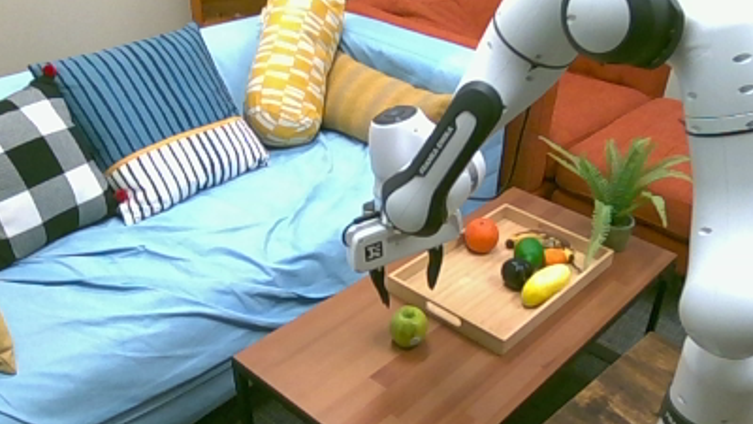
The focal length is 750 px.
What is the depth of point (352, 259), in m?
1.20
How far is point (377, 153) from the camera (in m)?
1.10
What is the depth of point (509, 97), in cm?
89.5
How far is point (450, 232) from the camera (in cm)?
124.8
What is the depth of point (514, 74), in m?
0.88
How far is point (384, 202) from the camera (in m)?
1.03
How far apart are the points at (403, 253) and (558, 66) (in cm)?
44.0
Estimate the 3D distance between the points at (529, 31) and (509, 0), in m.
0.04
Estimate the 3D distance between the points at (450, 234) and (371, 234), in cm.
14.9
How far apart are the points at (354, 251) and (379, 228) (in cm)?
5.3
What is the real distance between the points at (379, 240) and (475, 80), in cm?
36.4
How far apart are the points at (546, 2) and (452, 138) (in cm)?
19.6
